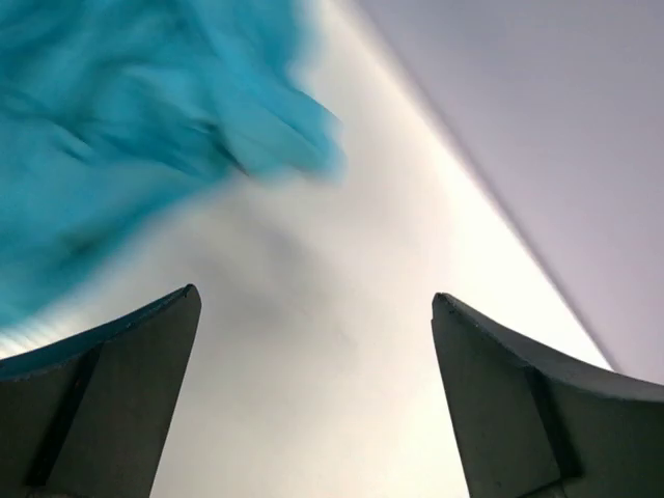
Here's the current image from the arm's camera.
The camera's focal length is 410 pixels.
**Of the surface at 549,304 and the surface at 243,314, which lies nearer to the camera? Answer in JSON.**
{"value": "surface at 243,314"}

**Of the surface at 220,461 and the surface at 112,303, which lies nearer to the camera? Answer in JSON.**
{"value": "surface at 112,303"}

**Of the surface at 270,186 and the surface at 367,339, which lies nearer to the camera? Answer in JSON.**
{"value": "surface at 270,186"}

**How far from the camera would you say the surface at 582,81 is? In mm, please. Answer in JSON.**
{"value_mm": 221}

**How far is the surface at 549,304 away from the surface at 270,186? In mm, please. Answer in JSON.**
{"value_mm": 361}

**What is the true 3D distance from the surface at 112,303 to the surface at 582,81? In mm, please. Answer in JSON.**
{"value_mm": 307}

**Estimate the distance that separates the surface at 220,461 and the surface at 243,314. In mm, please. Answer in JSON.**
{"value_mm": 114}

